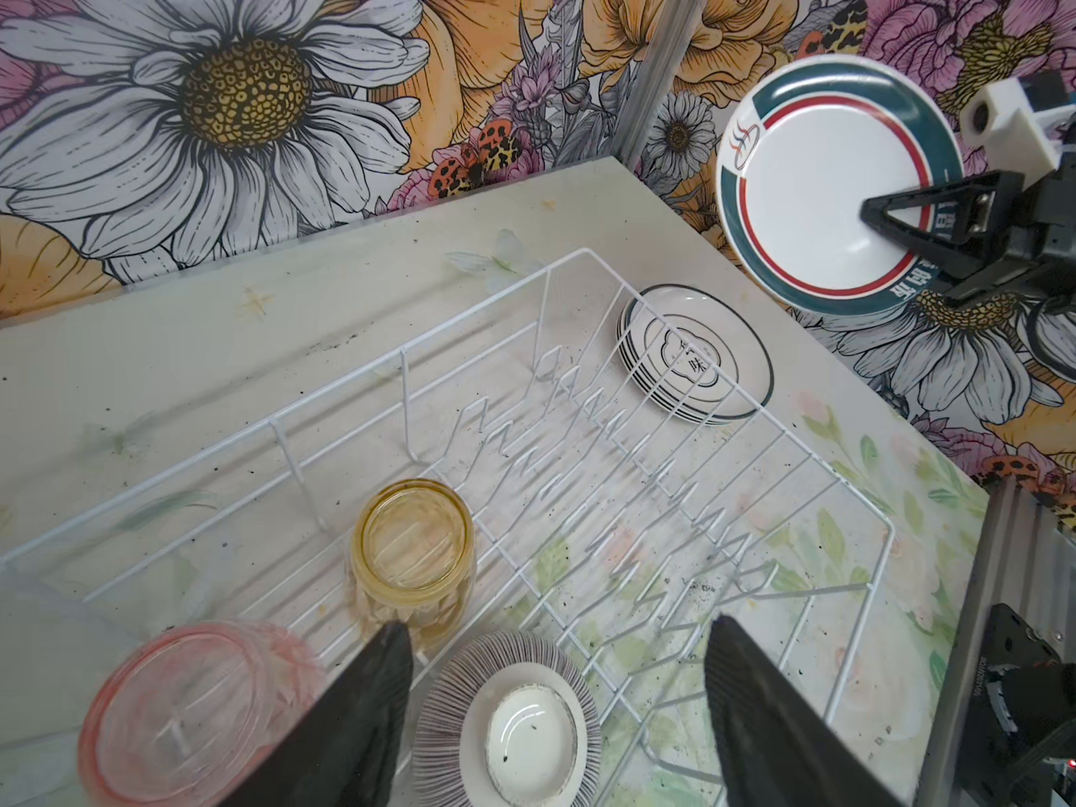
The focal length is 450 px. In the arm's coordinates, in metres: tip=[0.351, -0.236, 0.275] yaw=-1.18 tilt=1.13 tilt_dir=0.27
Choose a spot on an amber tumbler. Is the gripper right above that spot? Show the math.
Amber tumbler: at (415, 553)
Going straight down, the gripper lands at: (461, 716)
Error right in the image ≈ -0.036 m
Error up in the image ≈ 0.064 m
Image right, in the arm's axes = (cos(yaw), sin(yaw)) = (cos(-1.18), sin(-1.18)) = (0.381, -0.925)
Image up, in the arm's axes = (-sin(yaw), cos(yaw)) = (0.925, 0.381)
Move = error right × image right + error up × image up = -0.036 × (0.381, -0.925) + 0.064 × (0.925, 0.381) = (0.045, 0.058) m
Target = tip + move = (0.351, -0.236) + (0.045, 0.058) = (0.396, -0.178) m
Distance to move = √(0.045² + 0.058²) = 0.073 m
Lined up (within 0.02 m)? 0.073 ≥ 0.02, so no
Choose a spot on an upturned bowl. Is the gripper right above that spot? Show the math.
Upturned bowl: at (526, 734)
Going straight down, the gripper lands at: (461, 716)
Error right in the image ≈ 0.034 m
Error up in the image ≈ -0.007 m
Image right, in the arm's axes = (cos(yaw), sin(yaw)) = (cos(-1.18), sin(-1.18)) = (0.381, -0.925)
Image up, in the arm's axes = (-sin(yaw), cos(yaw)) = (0.925, 0.381)
Move = error right × image right + error up × image up = 0.034 × (0.381, -0.925) + (-0.007) × (0.925, 0.381) = (0.006, -0.034) m
Target = tip + move = (0.351, -0.236) + (0.006, -0.034) = (0.357, -0.270) m
Distance to move = √(0.006² + (-0.034)²) = 0.035 m
Lined up (within 0.02 m)? 0.035 ≥ 0.02, so no
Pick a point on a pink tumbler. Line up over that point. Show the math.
Pink tumbler: at (189, 706)
Going straight down, the gripper lands at: (461, 716)
Error right in the image ≈ -0.112 m
Error up in the image ≈ -0.001 m
Image right, in the arm's axes = (cos(yaw), sin(yaw)) = (cos(-1.18), sin(-1.18)) = (0.381, -0.925)
Image up, in the arm's axes = (-sin(yaw), cos(yaw)) = (0.925, 0.381)
Move = error right × image right + error up × image up = -0.112 × (0.381, -0.925) + (-0.001) × (0.925, 0.381) = (-0.044, 0.103) m
Target = tip + move = (0.351, -0.236) + (-0.044, 0.103) = (0.307, -0.133) m
Distance to move = √((-0.044)² + 0.103²) = 0.112 m
Lined up before the move (within 0.02 m)? 0.112 ≥ 0.02, so no
